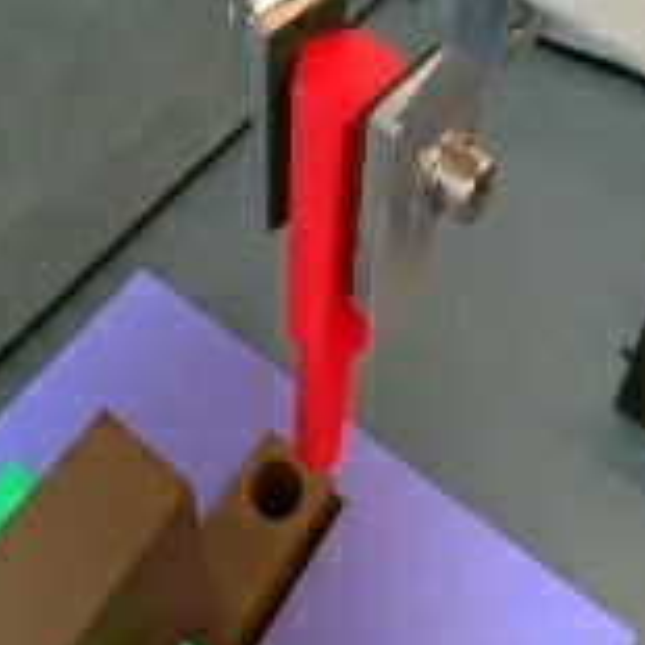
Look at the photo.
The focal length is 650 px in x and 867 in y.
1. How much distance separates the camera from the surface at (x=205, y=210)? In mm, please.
417 mm
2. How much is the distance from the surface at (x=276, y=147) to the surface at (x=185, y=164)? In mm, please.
300 mm
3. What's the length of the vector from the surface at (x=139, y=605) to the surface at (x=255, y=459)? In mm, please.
94 mm
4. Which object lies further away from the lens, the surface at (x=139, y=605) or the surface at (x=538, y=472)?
the surface at (x=538, y=472)
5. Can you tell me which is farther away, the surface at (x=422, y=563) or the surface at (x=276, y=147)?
the surface at (x=422, y=563)
